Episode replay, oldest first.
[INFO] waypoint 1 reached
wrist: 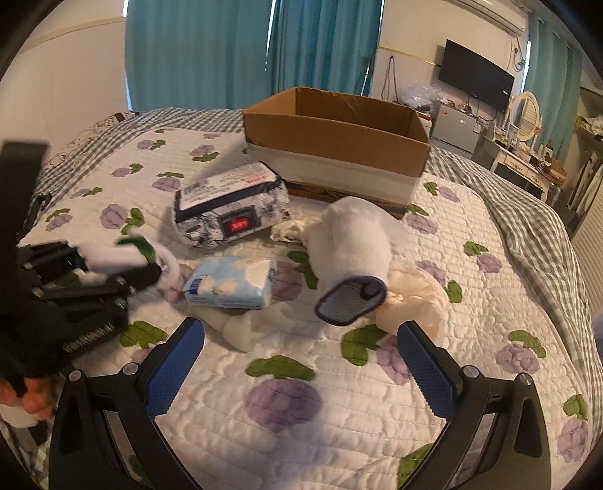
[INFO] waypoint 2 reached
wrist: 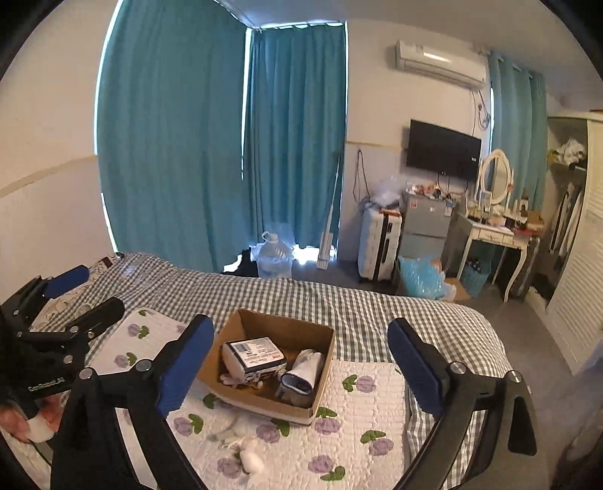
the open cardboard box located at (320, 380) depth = 35.1 centimeters
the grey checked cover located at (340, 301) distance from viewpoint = 66.1 centimeters
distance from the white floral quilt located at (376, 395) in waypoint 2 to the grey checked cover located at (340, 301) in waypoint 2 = 30.5 centimeters
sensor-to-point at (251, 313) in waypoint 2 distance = 47.9 centimeters
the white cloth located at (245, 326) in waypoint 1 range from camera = 16.3 centimeters
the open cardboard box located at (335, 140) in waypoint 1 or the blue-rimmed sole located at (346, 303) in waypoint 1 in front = the blue-rimmed sole
